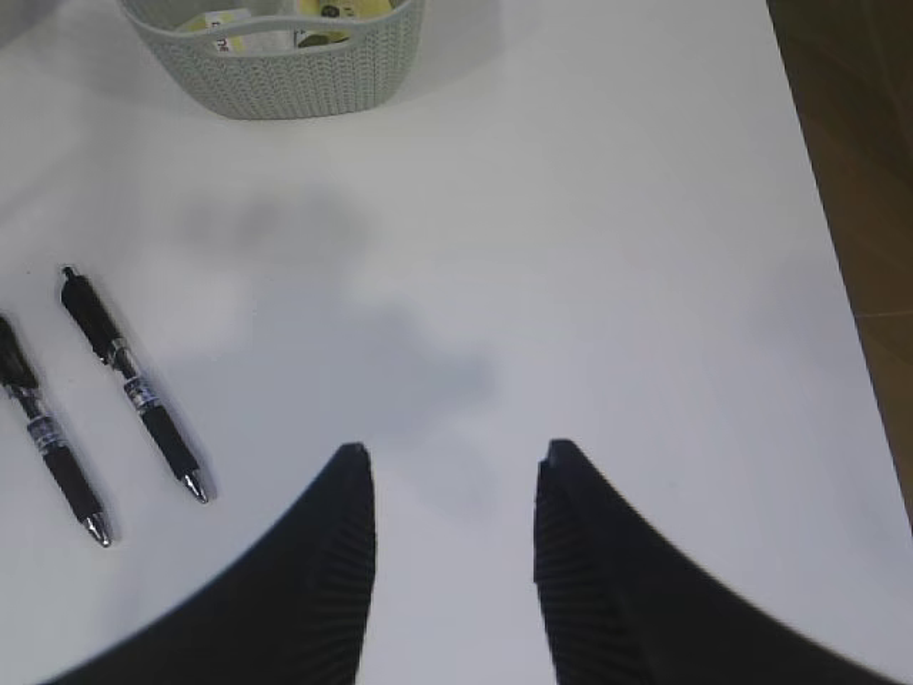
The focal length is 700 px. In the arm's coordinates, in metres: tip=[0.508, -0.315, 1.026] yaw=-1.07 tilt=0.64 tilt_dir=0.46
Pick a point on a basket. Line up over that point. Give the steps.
Basket: pixel (273, 86)
Going straight down, the gripper lands at: (430, 464)
Gap right in the picture ≈ -0.083 m
Gap up in the picture ≈ 0.195 m
Picture right, in the arm's axes = (cos(yaw), sin(yaw)) = (cos(-1.07), sin(-1.07)) = (0.480, -0.877)
Picture up, in the arm's axes = (-sin(yaw), cos(yaw)) = (0.877, 0.480)
Move = gap right * picture right + gap up * picture up = -0.083 * (0.480, -0.877) + 0.195 * (0.877, 0.480) = (0.131, 0.166) m
Goal = tip + move = (0.508, -0.315) + (0.131, 0.166) = (0.639, -0.149) m
Distance to move = sqrt(0.131^2 + 0.166^2) = 0.211 m
Lined up before moving (within 0.02 m)? 0.211 >= 0.02, so no
